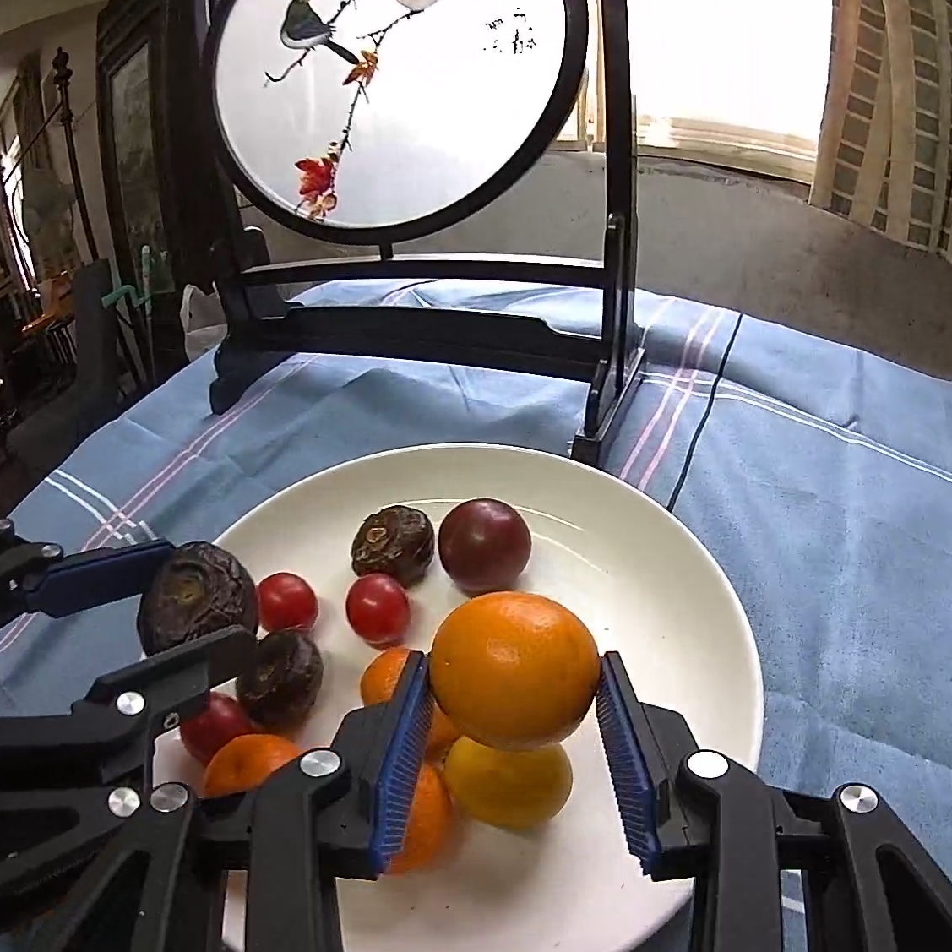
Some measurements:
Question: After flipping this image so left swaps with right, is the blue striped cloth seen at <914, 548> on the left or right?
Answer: left

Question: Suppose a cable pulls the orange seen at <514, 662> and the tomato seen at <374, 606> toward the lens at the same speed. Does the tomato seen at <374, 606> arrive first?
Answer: no

